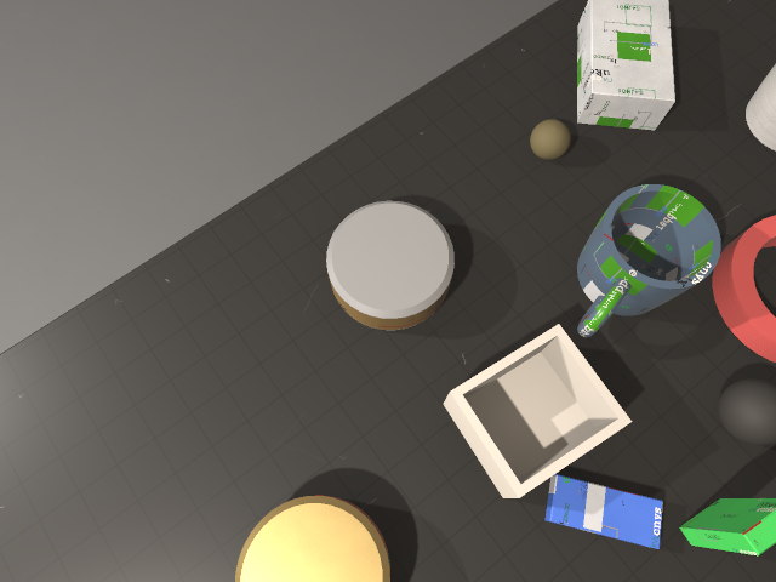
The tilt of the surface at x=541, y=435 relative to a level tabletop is 0°.
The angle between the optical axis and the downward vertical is 20°.
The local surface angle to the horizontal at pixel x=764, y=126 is 84°.
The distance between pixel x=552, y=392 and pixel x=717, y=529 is 4.5 inches.
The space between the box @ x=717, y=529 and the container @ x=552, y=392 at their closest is 2.7 inches.
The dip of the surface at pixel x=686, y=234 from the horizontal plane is 88°.
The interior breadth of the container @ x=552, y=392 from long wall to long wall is 2.3 inches.
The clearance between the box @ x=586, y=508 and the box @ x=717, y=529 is 0.6 inches.
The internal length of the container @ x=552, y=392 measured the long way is 2.7 inches.
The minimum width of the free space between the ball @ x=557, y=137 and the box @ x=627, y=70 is 0.9 inches.
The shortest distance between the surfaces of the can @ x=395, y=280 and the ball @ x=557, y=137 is 4.0 inches.
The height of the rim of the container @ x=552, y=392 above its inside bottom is 1.6 inches.
